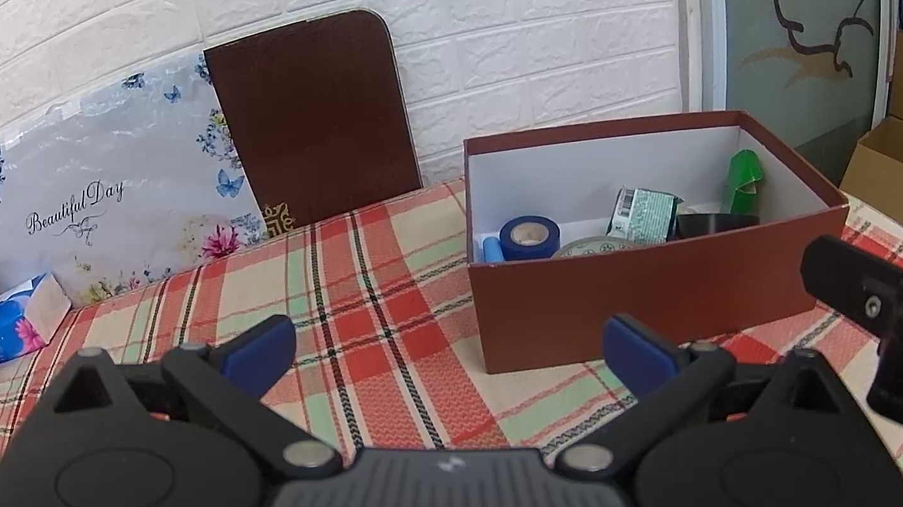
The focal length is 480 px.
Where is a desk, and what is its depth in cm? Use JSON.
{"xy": [359, 280], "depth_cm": 45.0}
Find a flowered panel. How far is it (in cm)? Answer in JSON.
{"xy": [99, 191], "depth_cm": 46.4}
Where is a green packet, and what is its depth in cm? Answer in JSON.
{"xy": [645, 211], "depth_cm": 38.3}
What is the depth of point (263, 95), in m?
0.502
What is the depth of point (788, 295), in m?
0.287
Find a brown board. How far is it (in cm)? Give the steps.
Position in the image: (315, 128)
Edges: (234, 145), (402, 90)
Span in the image = sqrt((402 - 234)^2 + (145 - 90)^2) = 177 px
True span: about 21.0 cm
Depth = focal length * true span / span in the image = 480 * 21.0 / 177 = 56.9 cm
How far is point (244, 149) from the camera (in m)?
0.516
